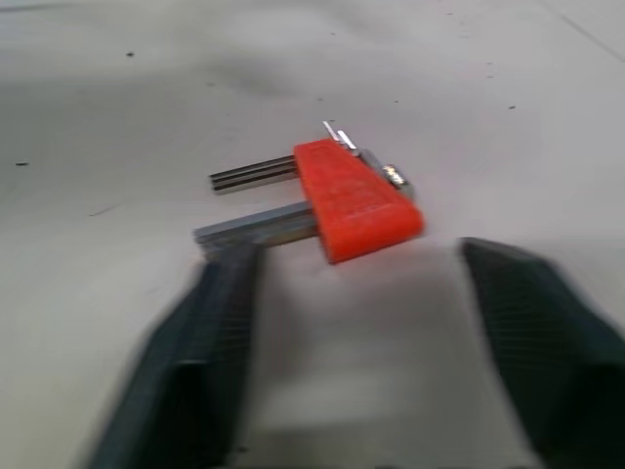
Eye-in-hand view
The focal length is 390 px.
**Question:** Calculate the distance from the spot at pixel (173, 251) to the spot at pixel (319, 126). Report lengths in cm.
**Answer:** 6.9cm

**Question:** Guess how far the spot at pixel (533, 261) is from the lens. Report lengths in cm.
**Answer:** 7.8cm

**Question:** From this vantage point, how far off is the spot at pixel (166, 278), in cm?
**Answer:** 9.5cm

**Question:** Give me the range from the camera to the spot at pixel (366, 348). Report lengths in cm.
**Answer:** 8.6cm

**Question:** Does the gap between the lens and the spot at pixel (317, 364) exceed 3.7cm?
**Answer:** Yes

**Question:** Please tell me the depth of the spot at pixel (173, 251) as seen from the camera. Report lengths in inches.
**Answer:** 4.0in

